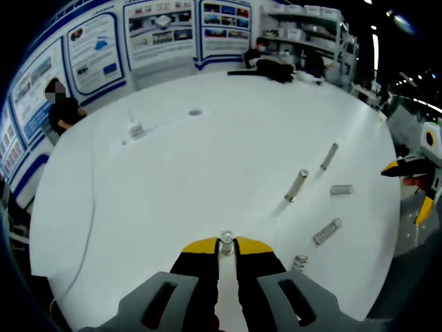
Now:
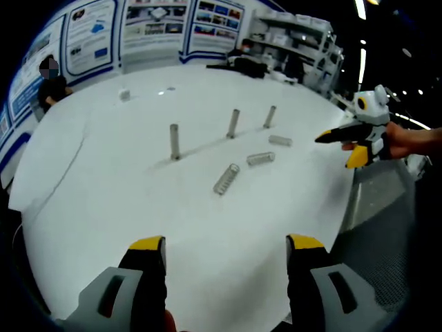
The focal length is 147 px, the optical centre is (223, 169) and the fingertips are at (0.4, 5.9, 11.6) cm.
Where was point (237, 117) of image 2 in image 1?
[301, 182]
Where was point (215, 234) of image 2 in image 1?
out of view
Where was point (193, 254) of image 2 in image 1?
out of view
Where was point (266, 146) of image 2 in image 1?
[329, 204]
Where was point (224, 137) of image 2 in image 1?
[282, 200]
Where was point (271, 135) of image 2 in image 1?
[332, 185]
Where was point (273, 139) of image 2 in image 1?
[335, 190]
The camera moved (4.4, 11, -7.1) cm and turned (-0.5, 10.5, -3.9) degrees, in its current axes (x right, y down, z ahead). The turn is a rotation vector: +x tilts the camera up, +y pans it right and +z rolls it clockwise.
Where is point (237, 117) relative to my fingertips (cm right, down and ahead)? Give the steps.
In image 1: (301, 182)
Lens distortion: small
With the camera's turn undone = (301, 182) rotated by (0.5, -10.5, 3.9) degrees = (268, 184)
Disparity in y = 184 − 117 = 67 px
Pixels from centre = 184 − 169 = 15 px
Depth = (focal length × move down − pixels from centre × move ahead) / disparity = (147 × 11 − 15 × (-7.1)) / 67 = (1617 − (-106.5)) / 67 = 1723.5 / 67 = 25.7 cm
Right of the camera ≈ 2.5 cm
Down from the camera ≈ -9.5 cm
From the fingertips = (right, down, depth) − fingertips = (2.5, -9.5, 25.7) − (0.4, 5.9, 11.6) = (2.1, -15.4, 14.1) cm
Between the fingers? no
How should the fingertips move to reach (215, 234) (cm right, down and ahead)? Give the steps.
In image 1: out of view, so can't triangulate
Depth ≈ 15.5 cm
Right of the camera ≈ -0.9 cm
Down from the camera ≈ 7.3 cm
From the fingertips = (right, down, depth) − fingertips = (-0.9, 7.3, 15.5) − (0.4, 5.9, 11.6) = (-1.3, 1.4, 3.9) cm
Between the fingers? no
